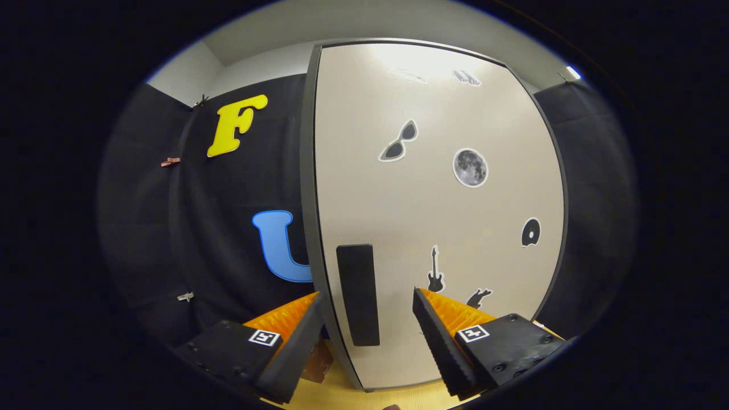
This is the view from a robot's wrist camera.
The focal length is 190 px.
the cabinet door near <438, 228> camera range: 6.6 inches
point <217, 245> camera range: 20.9 inches
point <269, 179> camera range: 23.1 inches
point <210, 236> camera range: 20.7 inches
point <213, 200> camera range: 21.5 inches
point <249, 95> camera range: 22.5 inches
